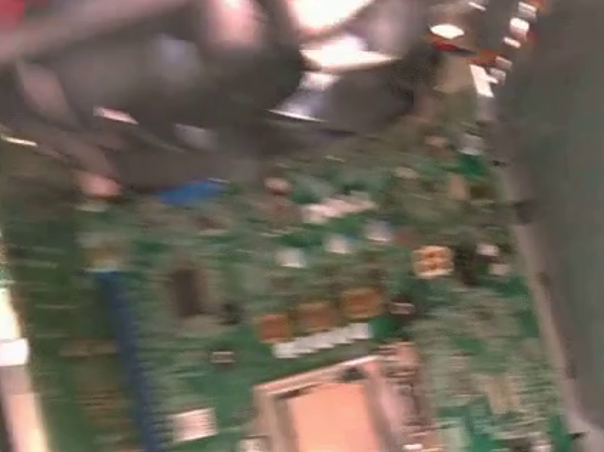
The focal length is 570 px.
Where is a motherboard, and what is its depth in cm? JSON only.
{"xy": [291, 345], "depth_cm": 22.7}
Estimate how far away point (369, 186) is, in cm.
22.9
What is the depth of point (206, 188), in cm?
23.5
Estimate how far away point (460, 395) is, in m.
0.223
